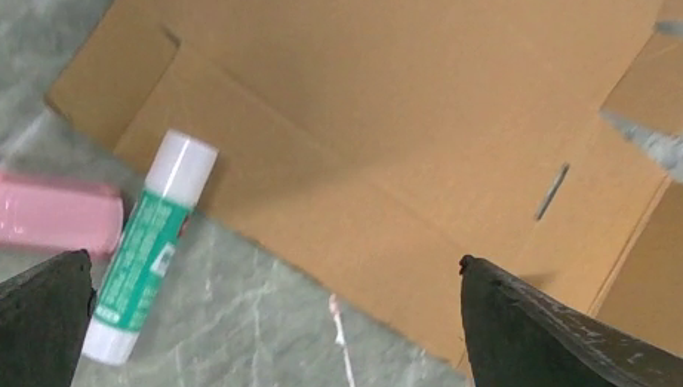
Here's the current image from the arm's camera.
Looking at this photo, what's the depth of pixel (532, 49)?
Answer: 29.5 centimetres.
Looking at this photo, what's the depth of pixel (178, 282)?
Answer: 23.9 centimetres.
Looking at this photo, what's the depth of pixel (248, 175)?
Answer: 24.6 centimetres.
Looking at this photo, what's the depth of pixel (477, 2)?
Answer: 28.3 centimetres.
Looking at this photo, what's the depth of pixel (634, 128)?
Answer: 32.4 centimetres.
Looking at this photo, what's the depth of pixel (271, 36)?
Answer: 24.7 centimetres.
